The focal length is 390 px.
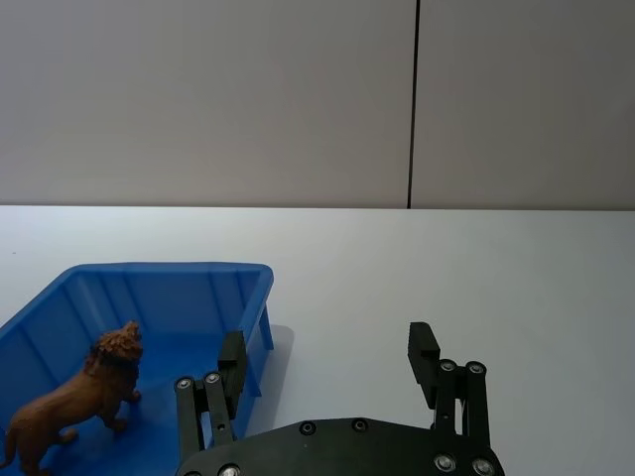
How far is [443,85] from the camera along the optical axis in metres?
0.449

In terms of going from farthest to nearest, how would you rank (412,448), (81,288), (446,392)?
(81,288), (446,392), (412,448)

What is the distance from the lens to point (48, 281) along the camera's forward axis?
441mm

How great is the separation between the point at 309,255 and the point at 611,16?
0.391 meters

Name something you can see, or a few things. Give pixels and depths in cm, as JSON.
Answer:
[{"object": "brown shaggy doll", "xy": [74, 402], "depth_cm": 23.6}, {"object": "blue box", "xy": [150, 283], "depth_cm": 32.0}]

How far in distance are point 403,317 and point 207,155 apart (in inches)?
13.89

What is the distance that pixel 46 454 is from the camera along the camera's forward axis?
258mm

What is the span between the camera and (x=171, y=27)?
18.32 inches

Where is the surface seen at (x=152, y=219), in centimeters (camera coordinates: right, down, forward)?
(-23.2, -2.6, 55.0)

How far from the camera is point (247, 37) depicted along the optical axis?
458mm

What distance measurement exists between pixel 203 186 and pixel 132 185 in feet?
0.379

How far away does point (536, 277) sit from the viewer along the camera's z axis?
387 millimetres

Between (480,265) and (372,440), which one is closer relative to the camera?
(372,440)

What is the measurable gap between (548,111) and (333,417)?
0.405m

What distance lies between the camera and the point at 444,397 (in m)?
0.140

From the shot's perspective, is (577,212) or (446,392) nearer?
(446,392)

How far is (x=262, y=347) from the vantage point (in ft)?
1.013

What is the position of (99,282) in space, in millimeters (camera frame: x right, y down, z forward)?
(-182, 37, 326)
